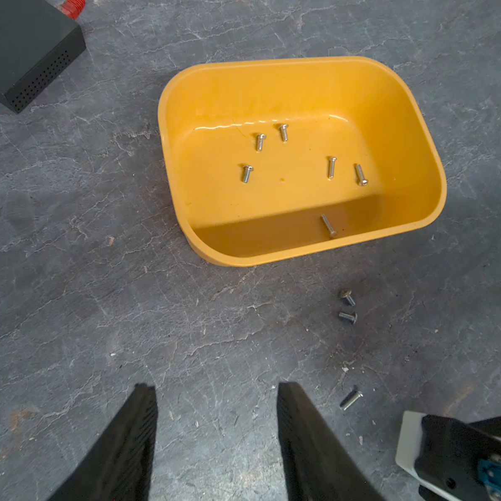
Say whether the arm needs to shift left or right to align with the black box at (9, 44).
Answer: Left!
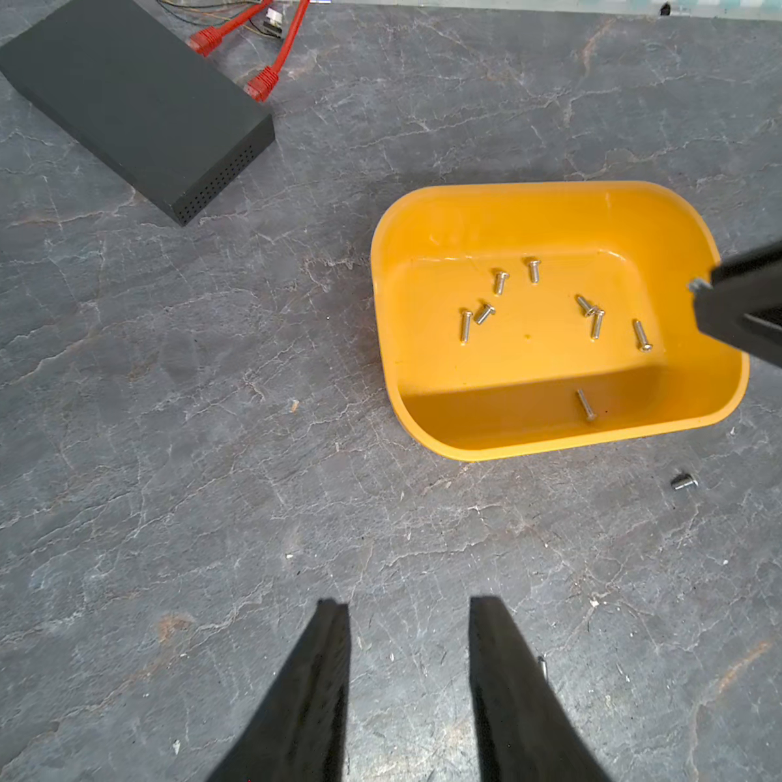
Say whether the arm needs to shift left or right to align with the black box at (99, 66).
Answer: Left!
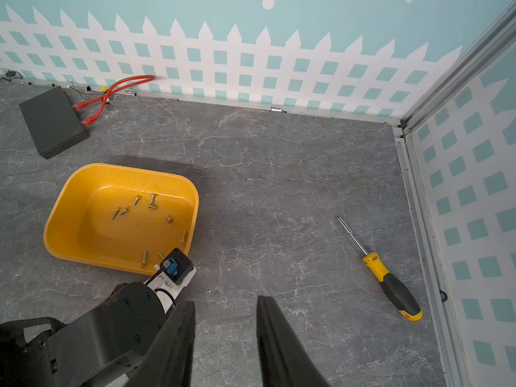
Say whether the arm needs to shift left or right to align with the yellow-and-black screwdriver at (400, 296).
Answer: Right!
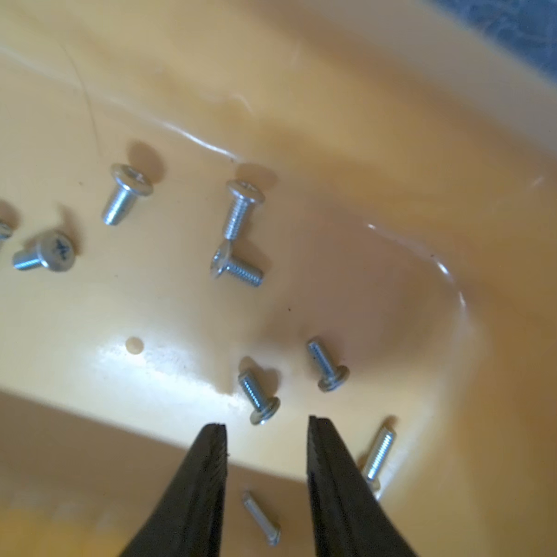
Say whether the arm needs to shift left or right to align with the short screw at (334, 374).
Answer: Right!
